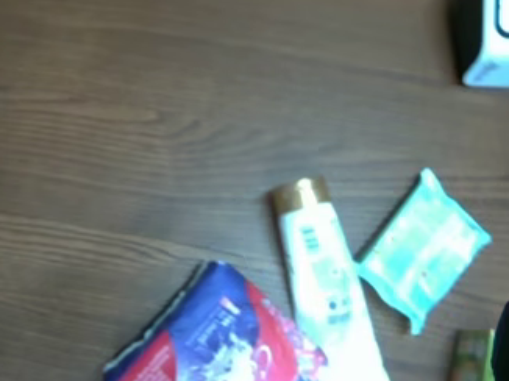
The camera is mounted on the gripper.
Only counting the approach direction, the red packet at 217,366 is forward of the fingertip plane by 19.5 centimeters.
